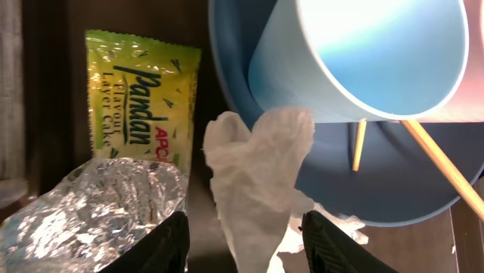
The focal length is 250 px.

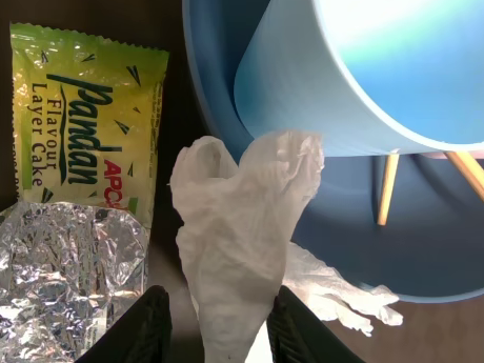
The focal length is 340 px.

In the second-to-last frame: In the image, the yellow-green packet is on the left.
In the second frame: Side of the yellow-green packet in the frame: left.
